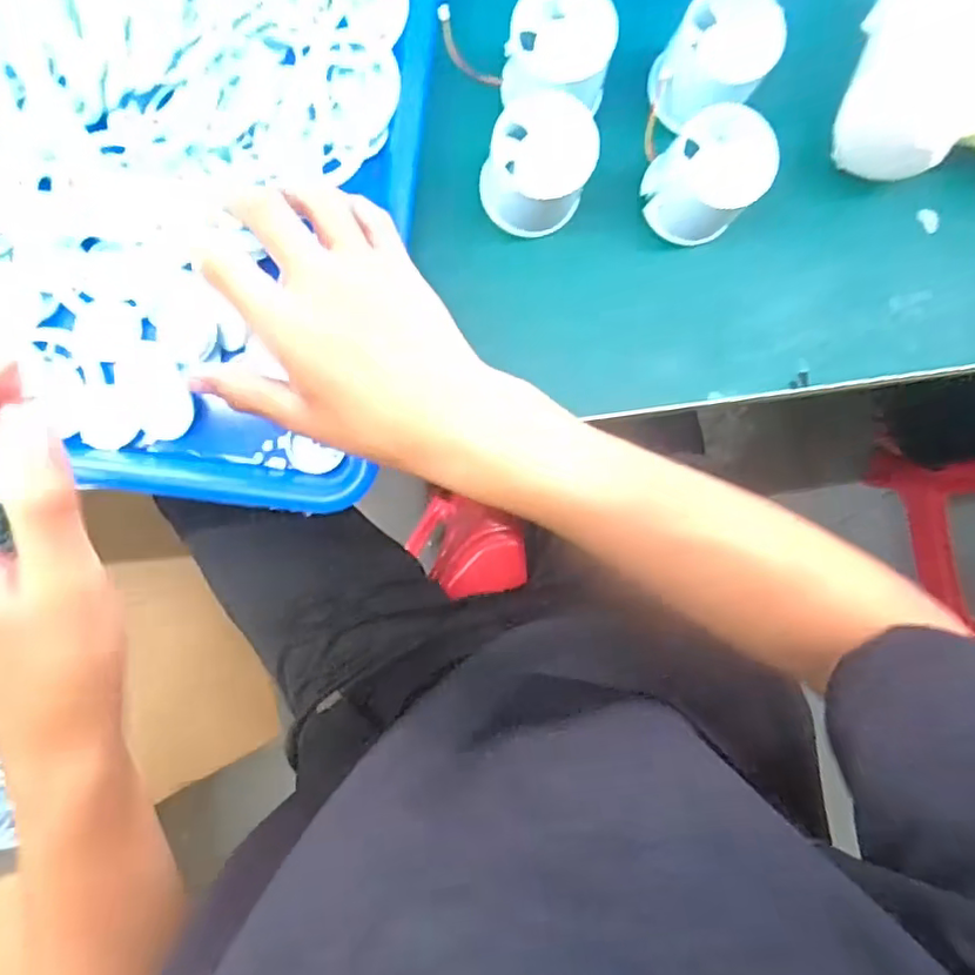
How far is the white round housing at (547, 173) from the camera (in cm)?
35.7
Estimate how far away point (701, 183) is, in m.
0.338
